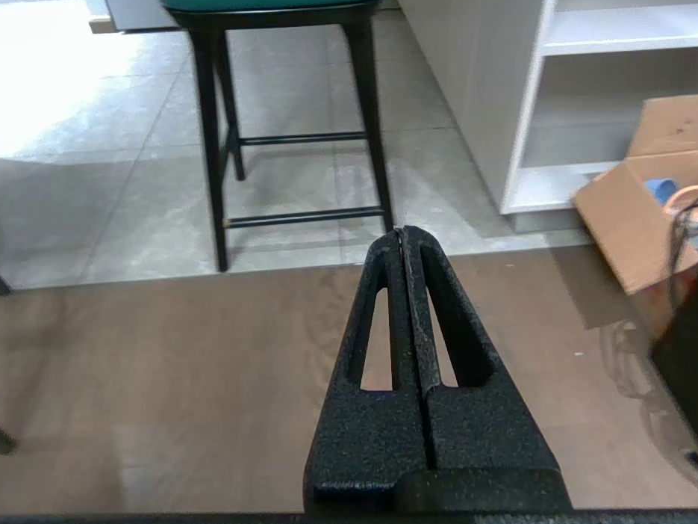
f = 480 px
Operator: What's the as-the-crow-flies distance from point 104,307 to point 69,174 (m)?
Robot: 0.606
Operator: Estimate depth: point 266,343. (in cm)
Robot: 97.2
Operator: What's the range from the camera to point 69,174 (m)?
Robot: 1.449
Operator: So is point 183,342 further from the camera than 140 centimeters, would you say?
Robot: No.
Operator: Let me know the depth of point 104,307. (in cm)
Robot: 106.2
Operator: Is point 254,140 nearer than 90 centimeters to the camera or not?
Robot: No.
